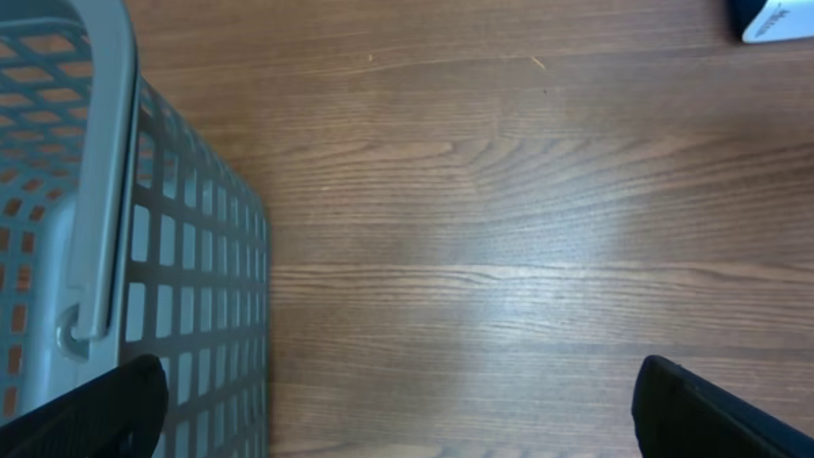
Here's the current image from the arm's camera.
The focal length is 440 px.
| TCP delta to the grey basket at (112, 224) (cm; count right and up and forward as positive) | (-10.0, +0.3, +7.0) |
